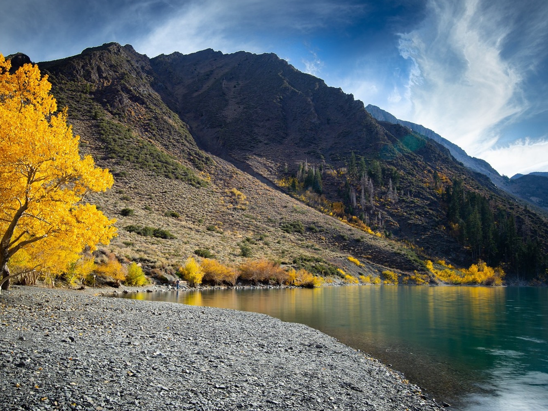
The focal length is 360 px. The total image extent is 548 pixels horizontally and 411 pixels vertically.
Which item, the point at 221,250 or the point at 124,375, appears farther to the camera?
the point at 221,250

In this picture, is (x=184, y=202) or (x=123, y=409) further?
(x=184, y=202)

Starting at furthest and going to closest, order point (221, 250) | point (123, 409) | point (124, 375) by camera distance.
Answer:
point (221, 250) → point (124, 375) → point (123, 409)

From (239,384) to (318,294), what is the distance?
3263 centimetres

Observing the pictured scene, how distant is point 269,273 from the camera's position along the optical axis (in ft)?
150

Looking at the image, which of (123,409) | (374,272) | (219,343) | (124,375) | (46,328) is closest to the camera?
(123,409)

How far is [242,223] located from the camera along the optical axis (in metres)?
69.2

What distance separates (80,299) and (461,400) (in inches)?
617

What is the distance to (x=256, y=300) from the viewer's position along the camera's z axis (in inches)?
1136

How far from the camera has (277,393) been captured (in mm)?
7324

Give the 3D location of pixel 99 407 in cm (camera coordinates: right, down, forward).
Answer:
(-270, 313, 515)

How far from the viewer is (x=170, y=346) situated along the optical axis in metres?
9.62

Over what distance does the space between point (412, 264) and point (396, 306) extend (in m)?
47.2

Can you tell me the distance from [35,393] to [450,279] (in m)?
84.9

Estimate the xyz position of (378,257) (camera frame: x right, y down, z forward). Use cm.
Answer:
(2006, 1043, 7299)

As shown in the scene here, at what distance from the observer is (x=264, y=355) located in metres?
10.2

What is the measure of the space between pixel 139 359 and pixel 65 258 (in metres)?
15.1

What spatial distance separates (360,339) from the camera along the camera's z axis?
622 inches

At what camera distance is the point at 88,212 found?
11299 mm

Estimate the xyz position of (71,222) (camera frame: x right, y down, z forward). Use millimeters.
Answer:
(-6704, 573, 11104)

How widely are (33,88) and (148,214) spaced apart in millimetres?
45835

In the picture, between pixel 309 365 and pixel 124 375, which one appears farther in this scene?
pixel 309 365

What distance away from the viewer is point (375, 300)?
111 ft
